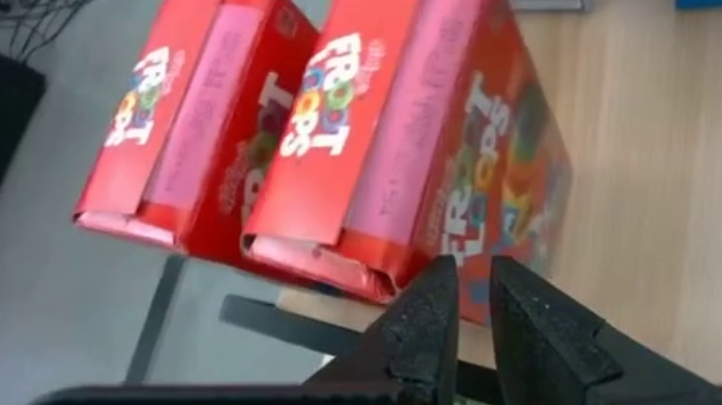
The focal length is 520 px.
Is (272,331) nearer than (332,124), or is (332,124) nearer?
(332,124)

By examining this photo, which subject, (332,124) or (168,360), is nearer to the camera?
(332,124)

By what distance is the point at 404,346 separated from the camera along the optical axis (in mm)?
67

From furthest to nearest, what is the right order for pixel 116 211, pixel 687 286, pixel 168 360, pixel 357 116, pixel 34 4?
pixel 34 4 > pixel 168 360 > pixel 687 286 > pixel 116 211 > pixel 357 116

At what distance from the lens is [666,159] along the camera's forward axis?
0.19 m

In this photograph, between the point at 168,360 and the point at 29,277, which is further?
the point at 29,277

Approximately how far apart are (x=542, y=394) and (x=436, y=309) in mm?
19

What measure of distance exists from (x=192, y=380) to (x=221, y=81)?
149.2 cm

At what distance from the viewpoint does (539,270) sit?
18.0 cm

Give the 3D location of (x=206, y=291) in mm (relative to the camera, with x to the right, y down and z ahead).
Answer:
(-430, 251, 1544)

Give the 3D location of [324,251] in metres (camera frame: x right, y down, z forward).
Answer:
(-0.007, 0.009, 0.103)

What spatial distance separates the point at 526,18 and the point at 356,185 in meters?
0.18

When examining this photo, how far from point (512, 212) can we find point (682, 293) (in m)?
0.09

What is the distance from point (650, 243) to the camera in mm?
184

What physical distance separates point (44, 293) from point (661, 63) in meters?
2.07

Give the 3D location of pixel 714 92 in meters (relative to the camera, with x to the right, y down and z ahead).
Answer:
(0.139, -0.043, 0.187)

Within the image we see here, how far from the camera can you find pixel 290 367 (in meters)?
1.34

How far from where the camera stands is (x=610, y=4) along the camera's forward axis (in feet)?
0.71

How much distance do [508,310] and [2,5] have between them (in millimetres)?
3094

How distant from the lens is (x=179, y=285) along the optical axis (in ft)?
5.24

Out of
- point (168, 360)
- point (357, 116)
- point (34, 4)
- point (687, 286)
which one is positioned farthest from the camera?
point (34, 4)

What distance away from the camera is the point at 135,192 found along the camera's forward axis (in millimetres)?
130

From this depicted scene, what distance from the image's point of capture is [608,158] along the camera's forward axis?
7.88 inches
